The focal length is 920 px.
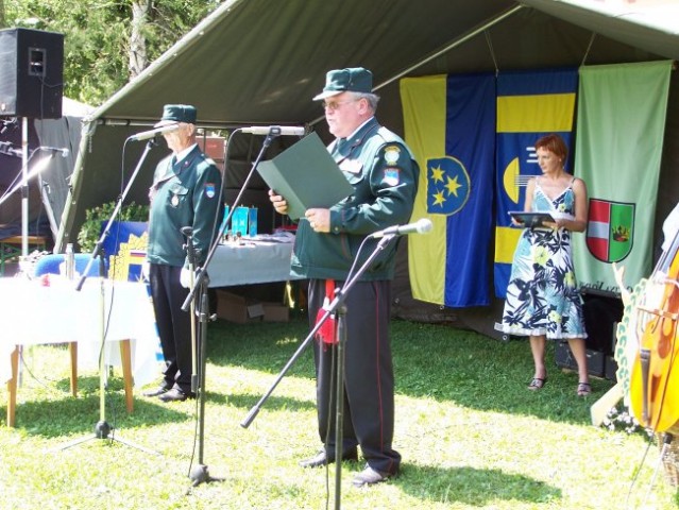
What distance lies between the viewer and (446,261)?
7.85 metres

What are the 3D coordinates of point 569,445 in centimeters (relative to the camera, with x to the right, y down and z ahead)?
(118, 98, 471)

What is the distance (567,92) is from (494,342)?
2099mm

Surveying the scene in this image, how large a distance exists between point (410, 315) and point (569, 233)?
2.90m

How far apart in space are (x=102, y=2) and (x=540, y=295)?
10.9m

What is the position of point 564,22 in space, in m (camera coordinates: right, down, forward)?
(1.68, -1.73, 6.86)

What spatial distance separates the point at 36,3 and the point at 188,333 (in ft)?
40.6

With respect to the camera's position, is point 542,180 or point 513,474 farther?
point 542,180

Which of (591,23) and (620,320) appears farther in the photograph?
(620,320)

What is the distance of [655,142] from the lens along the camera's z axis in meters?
6.20

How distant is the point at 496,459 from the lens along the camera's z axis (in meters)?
4.50

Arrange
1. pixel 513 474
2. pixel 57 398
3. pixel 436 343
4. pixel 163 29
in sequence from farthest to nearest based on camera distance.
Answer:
pixel 163 29
pixel 436 343
pixel 57 398
pixel 513 474

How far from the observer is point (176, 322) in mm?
5605

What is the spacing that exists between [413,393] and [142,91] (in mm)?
2937

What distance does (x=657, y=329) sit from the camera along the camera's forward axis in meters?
3.28

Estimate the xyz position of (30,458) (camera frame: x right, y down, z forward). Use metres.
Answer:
(-1.50, 0.99, 4.46)

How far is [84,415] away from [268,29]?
280 cm

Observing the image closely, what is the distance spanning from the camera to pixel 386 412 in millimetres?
3998

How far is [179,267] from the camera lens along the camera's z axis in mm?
5586

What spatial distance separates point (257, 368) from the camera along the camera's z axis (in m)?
6.68

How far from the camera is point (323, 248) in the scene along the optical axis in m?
3.96

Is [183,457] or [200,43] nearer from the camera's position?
[183,457]

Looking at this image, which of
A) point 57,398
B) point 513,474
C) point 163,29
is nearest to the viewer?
point 513,474
